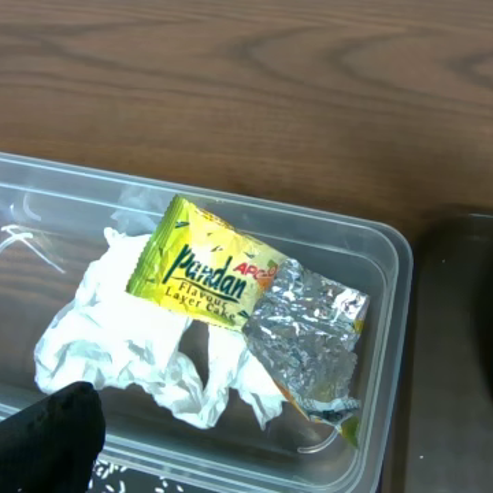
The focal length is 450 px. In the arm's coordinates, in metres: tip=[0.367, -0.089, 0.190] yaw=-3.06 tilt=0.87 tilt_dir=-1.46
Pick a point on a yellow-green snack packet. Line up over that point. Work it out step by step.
Yellow-green snack packet: pixel (204, 273)
Spot straight below the gripper: (313, 425)
Offset right in the picture ~ -0.058 m
Offset up in the picture ~ 0.076 m
Picture right, in the arm's axes = (cos(yaw), sin(yaw)) = (cos(-3.06), sin(-3.06)) = (-0.997, -0.082)
Picture up, in the arm's axes = (-sin(yaw), cos(yaw)) = (0.082, -0.997)
Move = offset right * picture right + offset up * picture up = -0.058 * (-0.997, -0.082) + 0.076 * (0.082, -0.997) = (0.064, -0.071) m
Goal = tip + move = (0.367, -0.089) + (0.064, -0.071) = (0.431, -0.160) m
Length of the move = sqrt(0.064**2 + (-0.071)**2) = 0.096 m
Already lined up (within 0.02 m)? 0.096 >= 0.02, so no
